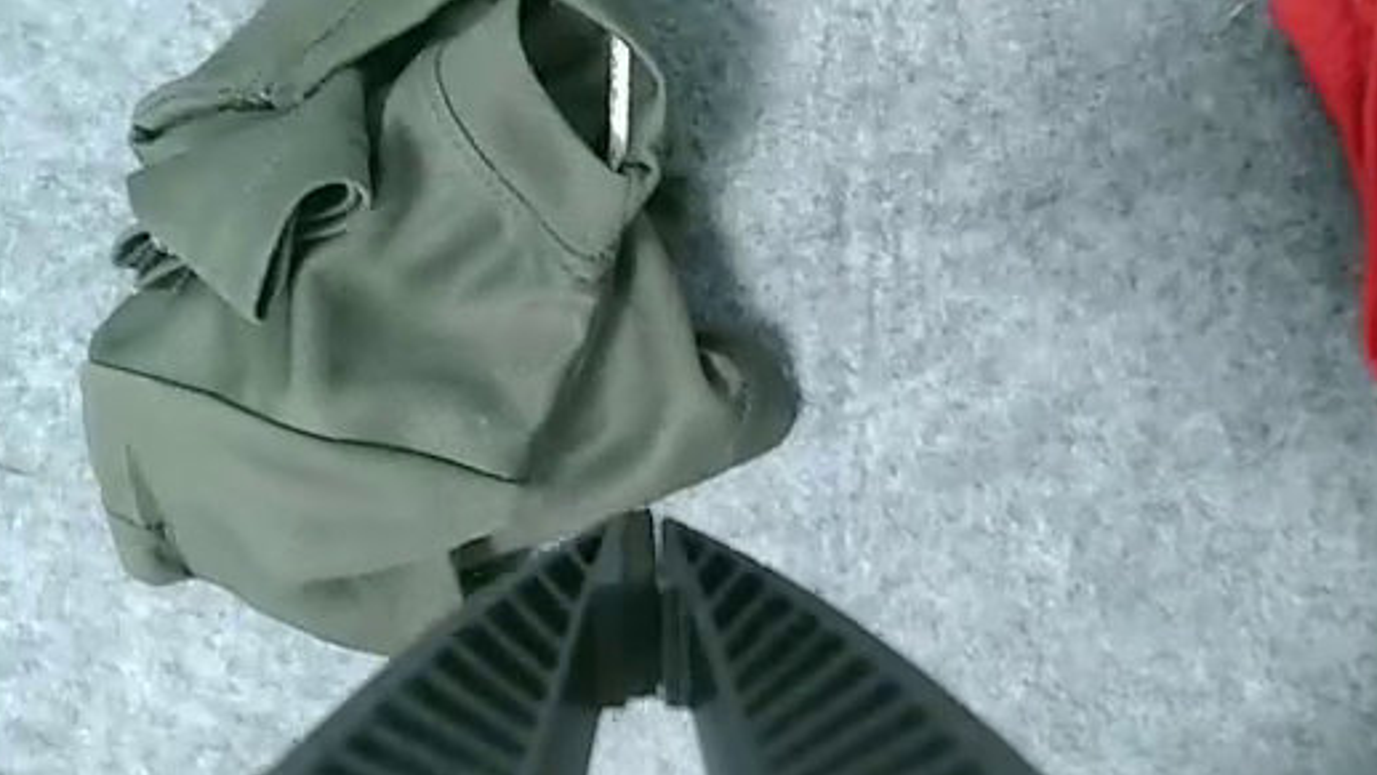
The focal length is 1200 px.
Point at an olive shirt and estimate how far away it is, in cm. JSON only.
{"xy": [406, 352], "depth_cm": 23.7}
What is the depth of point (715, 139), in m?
0.27
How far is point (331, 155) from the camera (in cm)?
21.9
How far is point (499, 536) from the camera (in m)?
0.27
